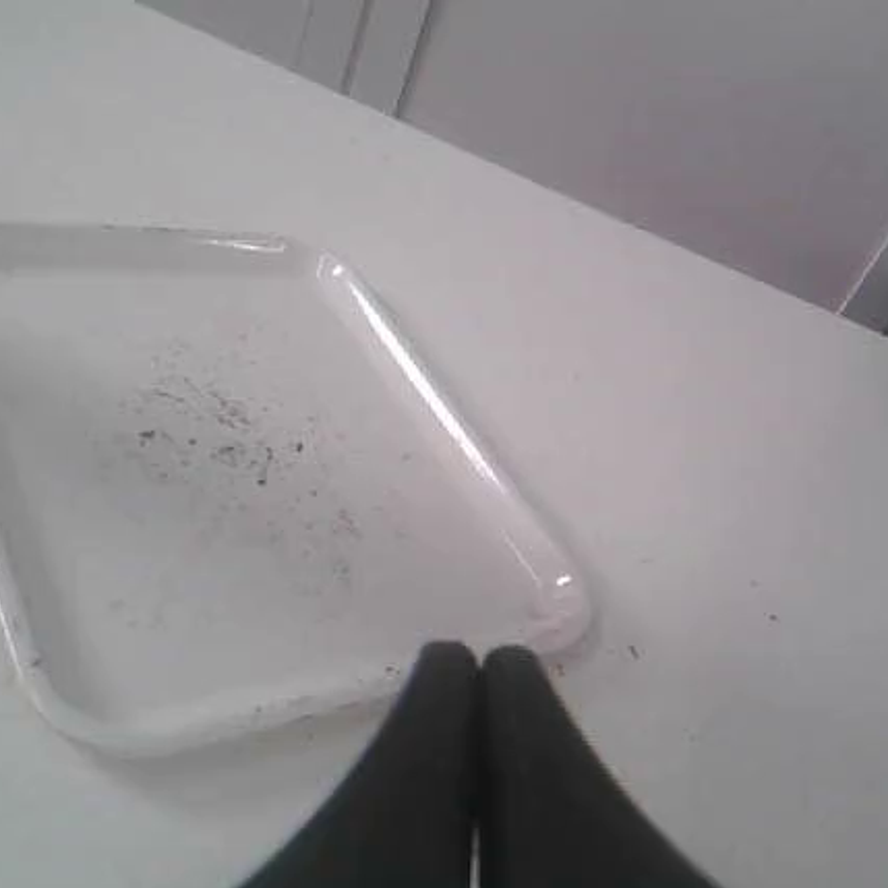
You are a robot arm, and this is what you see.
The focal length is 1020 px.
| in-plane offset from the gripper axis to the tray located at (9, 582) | 14cm left, 7cm down |
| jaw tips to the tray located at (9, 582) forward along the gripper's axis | 17cm |
